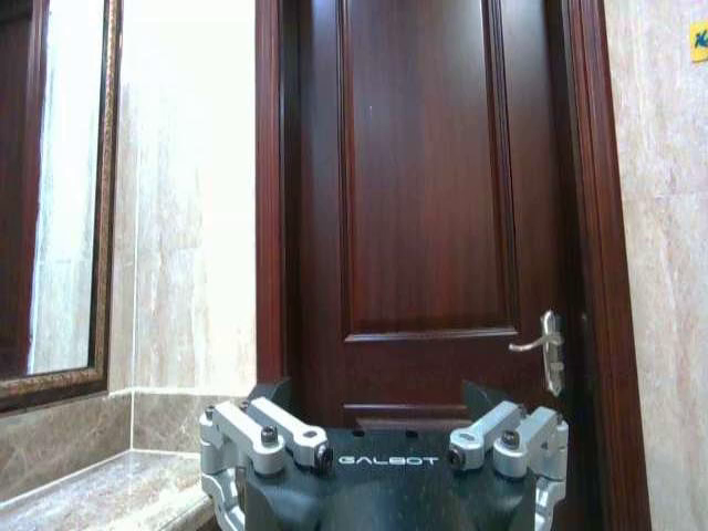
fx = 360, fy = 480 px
From the lens, the spot at pixel column 622, row 449 is about 70.3cm away.
Measured in 3D, the distance from the spot at pixel column 446, row 135 to the spot at pixel column 122, row 104 is 93.3cm.
A straight line from the spot at pixel column 622, row 449 to the spot at pixel column 82, row 447 would be 117.9cm long.
The real-world distance between the spot at pixel column 100, row 488 and the spot at pixel column 511, row 301 is approximately 97.3cm.
Comparing the spot at pixel column 100, row 488 with the spot at pixel column 139, row 152, the nearer to the camera is the spot at pixel column 100, row 488.
